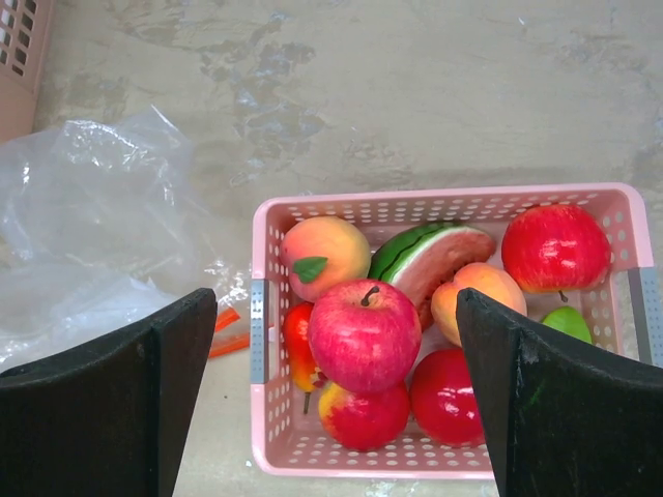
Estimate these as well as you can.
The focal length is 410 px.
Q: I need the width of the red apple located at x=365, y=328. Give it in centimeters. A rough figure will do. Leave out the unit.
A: 8
